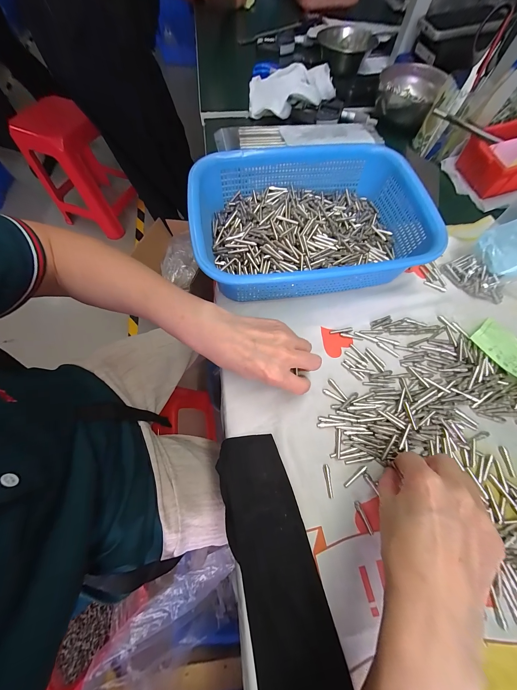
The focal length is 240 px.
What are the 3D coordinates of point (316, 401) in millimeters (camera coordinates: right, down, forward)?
(65, 64, 266)

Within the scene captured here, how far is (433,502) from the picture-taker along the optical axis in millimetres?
163

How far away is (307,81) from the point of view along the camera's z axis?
1.405ft

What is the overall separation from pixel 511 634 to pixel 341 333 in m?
0.29

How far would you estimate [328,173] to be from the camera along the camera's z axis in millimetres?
354

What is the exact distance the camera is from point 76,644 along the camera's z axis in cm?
67.1

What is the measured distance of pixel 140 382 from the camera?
0.47 m

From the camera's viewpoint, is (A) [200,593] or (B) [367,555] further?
(A) [200,593]

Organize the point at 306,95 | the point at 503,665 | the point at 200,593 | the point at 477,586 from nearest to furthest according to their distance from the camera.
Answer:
1. the point at 477,586
2. the point at 503,665
3. the point at 306,95
4. the point at 200,593

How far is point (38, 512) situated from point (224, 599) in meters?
0.80

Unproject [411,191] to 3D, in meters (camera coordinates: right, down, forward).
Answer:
(0.202, -0.202, 0.312)

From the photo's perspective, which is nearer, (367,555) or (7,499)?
(7,499)

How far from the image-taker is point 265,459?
9.52 inches

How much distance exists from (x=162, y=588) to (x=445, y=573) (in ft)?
2.31

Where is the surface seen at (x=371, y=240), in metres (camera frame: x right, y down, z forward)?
(0.161, -0.149, 0.338)

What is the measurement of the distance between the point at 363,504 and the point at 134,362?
0.44 metres

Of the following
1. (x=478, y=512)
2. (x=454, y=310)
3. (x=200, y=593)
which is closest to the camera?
(x=478, y=512)

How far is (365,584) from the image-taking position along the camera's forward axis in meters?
0.20

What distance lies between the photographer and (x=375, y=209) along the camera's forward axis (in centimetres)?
35.7

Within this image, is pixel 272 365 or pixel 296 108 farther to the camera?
pixel 296 108

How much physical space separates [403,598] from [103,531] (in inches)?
12.18

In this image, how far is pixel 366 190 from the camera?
36.8 cm

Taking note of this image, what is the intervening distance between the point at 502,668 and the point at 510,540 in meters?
0.09
